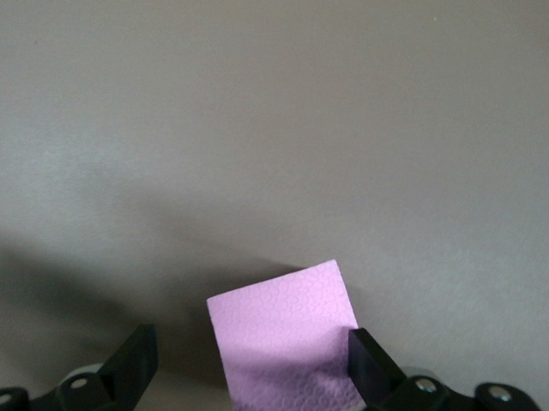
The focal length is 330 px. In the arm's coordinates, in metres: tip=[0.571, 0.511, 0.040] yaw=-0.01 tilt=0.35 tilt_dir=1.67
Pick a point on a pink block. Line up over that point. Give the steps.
Pink block: pixel (280, 327)
Going straight down, the gripper lands at: (254, 327)
Gap right in the image: about 0.013 m
Gap up in the image: about 0.002 m
Image right, in the arm's axes = (cos(yaw), sin(yaw)) = (cos(-0.01), sin(-0.01)) = (1.000, -0.010)
Image up, in the arm's axes = (-sin(yaw), cos(yaw)) = (0.010, 1.000)
Move = gap right * image right + gap up * image up = 0.013 * (1.000, -0.010) + 0.002 * (0.010, 1.000) = (0.013, 0.002) m
New position = tip + move = (0.571, 0.511) + (0.013, 0.002) = (0.584, 0.513) m
Length of the move = sqrt(0.013^2 + 0.002^2) = 0.013 m
Lined up already (within 0.02 m)? 0.013 < 0.02, so yes
